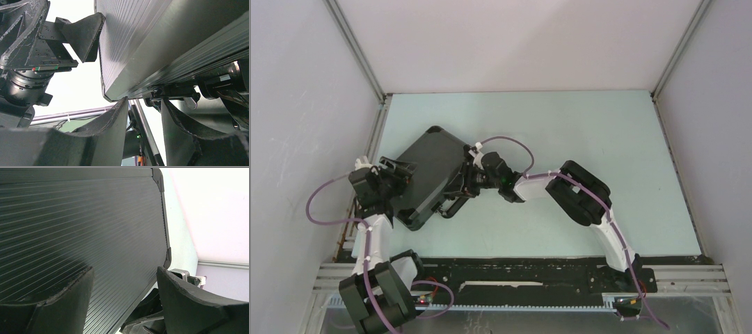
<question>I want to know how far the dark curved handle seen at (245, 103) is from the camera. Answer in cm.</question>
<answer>9.0 cm.</answer>
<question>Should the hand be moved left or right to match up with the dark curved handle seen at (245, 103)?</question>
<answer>Right.</answer>
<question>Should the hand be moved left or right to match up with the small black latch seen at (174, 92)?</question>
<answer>Right.</answer>
